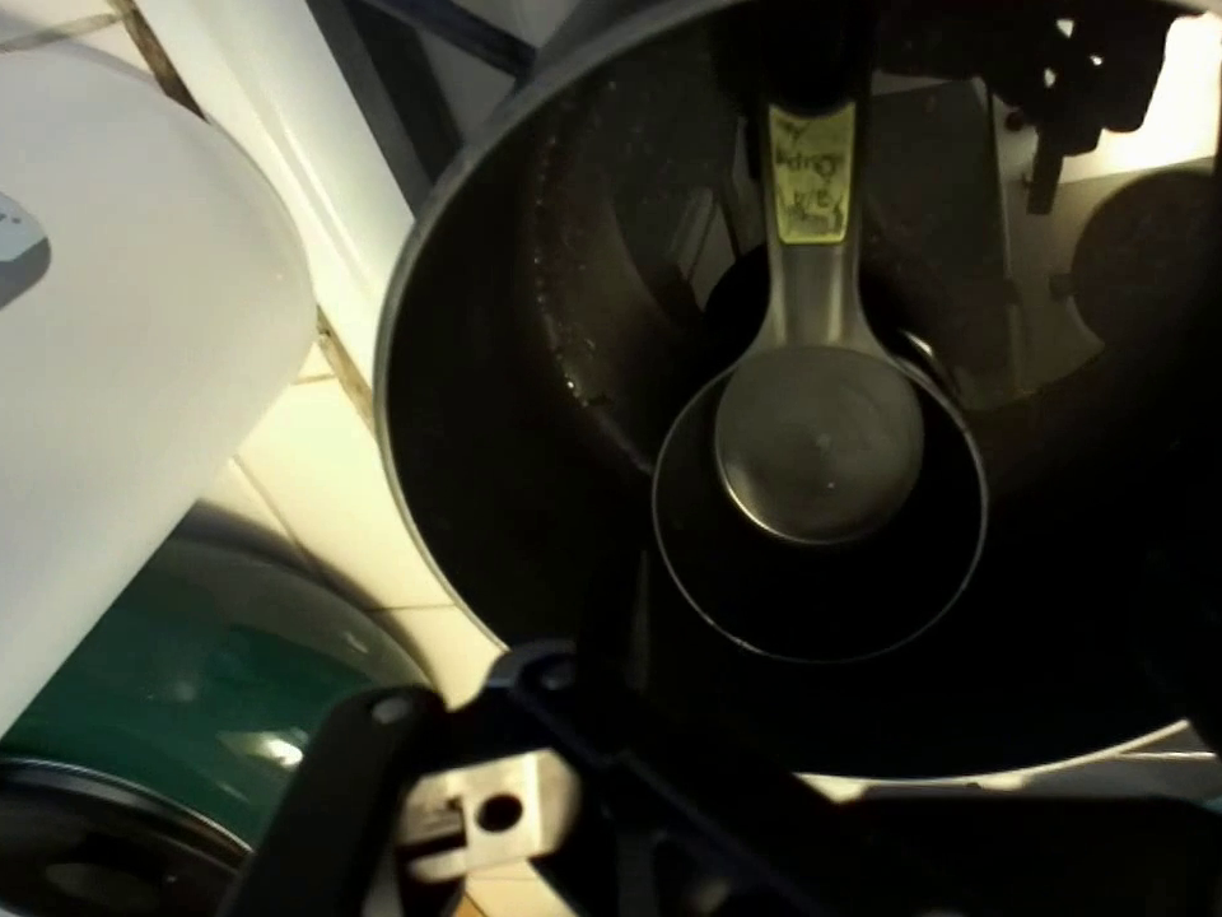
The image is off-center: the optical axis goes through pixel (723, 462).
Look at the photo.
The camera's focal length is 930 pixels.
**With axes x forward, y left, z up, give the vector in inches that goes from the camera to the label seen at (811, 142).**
(7.0, -0.7, 2.4)

